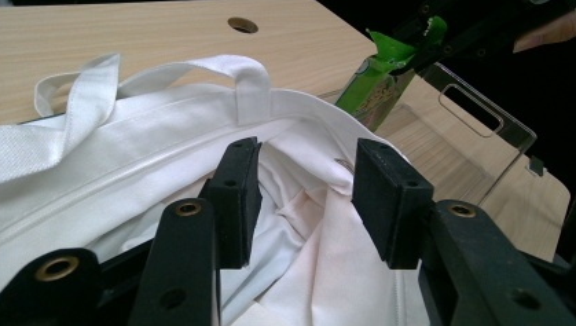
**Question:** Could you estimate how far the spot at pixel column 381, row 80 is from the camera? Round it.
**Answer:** 25 cm

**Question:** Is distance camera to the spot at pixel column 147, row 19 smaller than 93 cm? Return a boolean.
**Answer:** True

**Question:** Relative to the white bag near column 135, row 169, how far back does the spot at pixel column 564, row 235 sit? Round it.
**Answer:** 19 cm

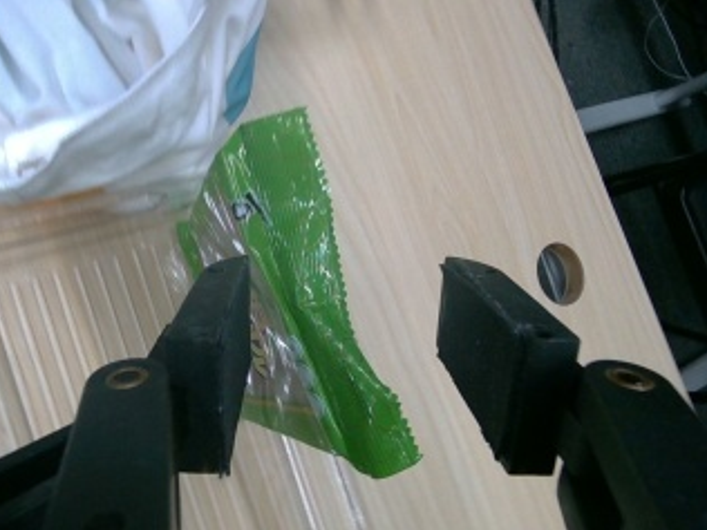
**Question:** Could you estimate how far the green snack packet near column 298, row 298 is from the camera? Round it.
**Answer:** 15 cm

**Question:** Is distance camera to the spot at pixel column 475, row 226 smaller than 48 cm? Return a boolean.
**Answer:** True

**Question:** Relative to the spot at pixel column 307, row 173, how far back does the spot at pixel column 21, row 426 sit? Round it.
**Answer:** 7 cm

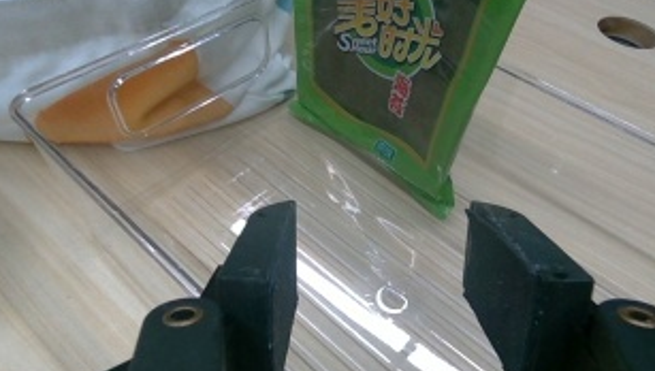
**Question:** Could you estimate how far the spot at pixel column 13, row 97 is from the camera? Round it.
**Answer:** 21 cm

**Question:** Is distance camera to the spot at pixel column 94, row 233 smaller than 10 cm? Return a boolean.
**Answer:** False

